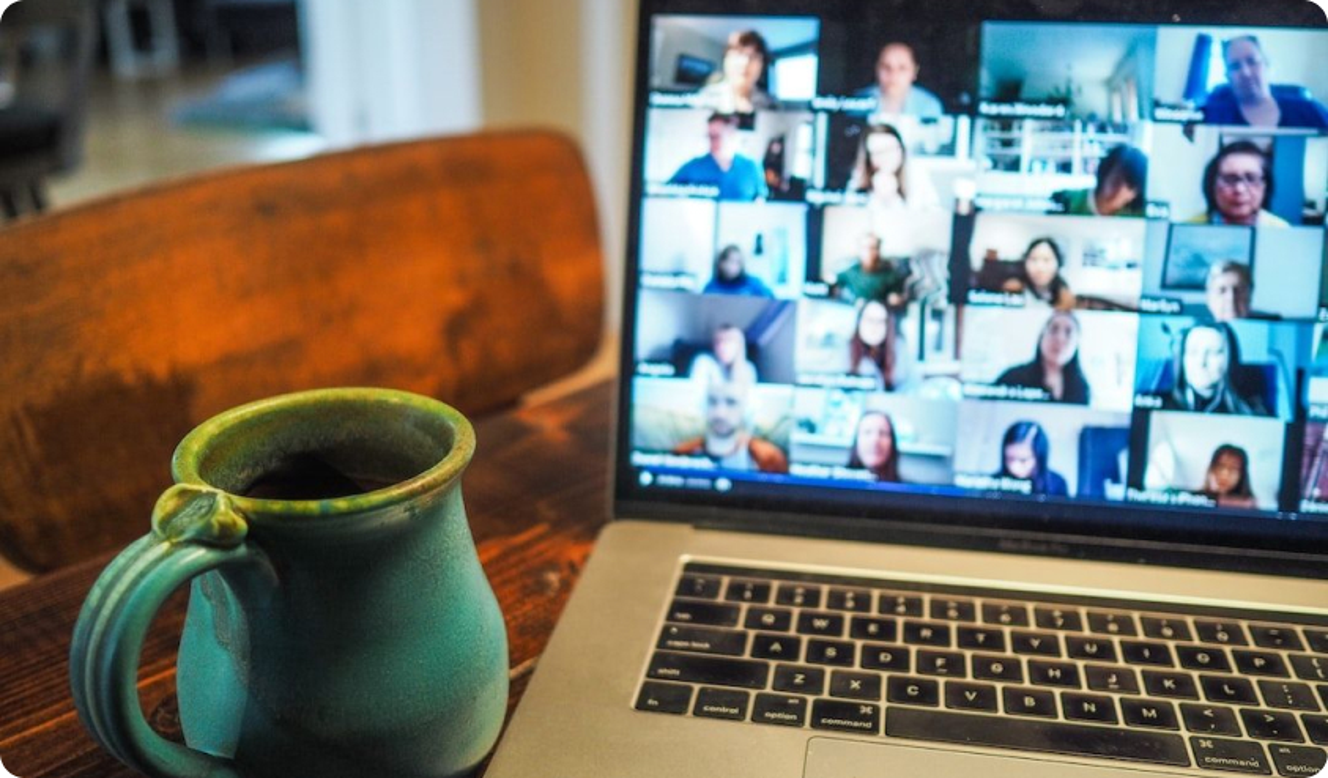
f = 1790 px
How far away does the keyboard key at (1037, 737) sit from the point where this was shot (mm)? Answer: Approx. 547 mm.
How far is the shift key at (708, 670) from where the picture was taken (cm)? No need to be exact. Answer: Approx. 58 cm.
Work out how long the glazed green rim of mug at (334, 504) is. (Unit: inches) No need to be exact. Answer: Approx. 3 in.
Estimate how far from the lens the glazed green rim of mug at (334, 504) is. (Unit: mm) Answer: Approx. 478 mm.
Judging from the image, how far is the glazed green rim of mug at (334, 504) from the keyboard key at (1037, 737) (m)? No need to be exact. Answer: Approx. 0.23 m.
